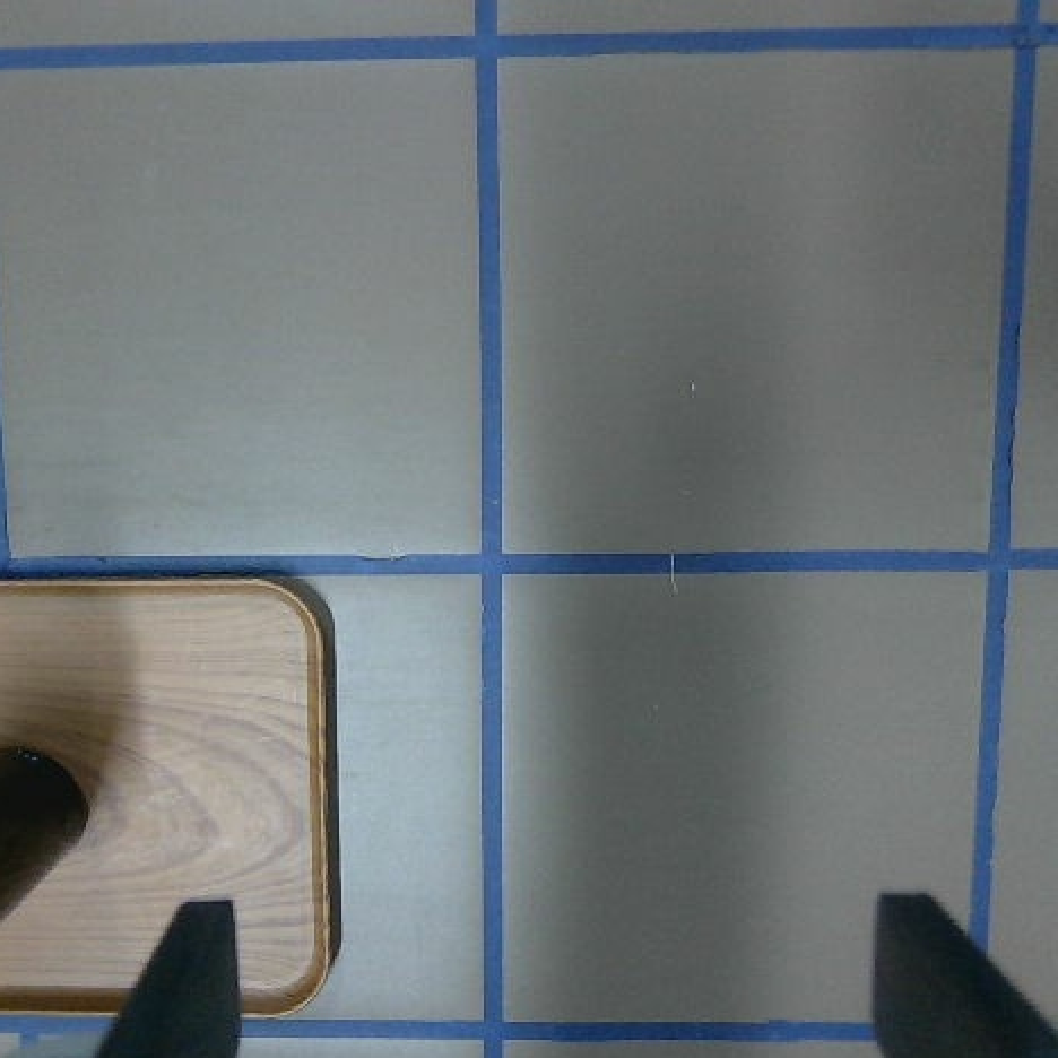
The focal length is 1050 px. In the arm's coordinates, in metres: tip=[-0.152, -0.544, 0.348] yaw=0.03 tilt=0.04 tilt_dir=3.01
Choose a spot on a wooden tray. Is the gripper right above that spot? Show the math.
Wooden tray: at (177, 690)
Spot straight below the gripper: (524, 592)
Error right in the image ≈ -0.173 m
Error up in the image ≈ -0.047 m
Image right, in the arm's axes = (cos(yaw), sin(yaw)) = (cos(0.03), sin(0.03)) = (1.000, 0.030)
Image up, in the arm's axes = (-sin(yaw), cos(yaw)) = (-0.030, 1.000)
Move = error right · image right + error up · image up = -0.173 · (1.000, 0.030) + (-0.047) · (-0.030, 1.000) = (-0.172, -0.052) m
Target = tip + move = (-0.152, -0.544) + (-0.172, -0.052) = (-0.324, -0.596) m
Distance to move = √((-0.172)² + (-0.052)²) = 0.180 m
Lined up (within 0.02 m)? 0.180 ≥ 0.02, so no
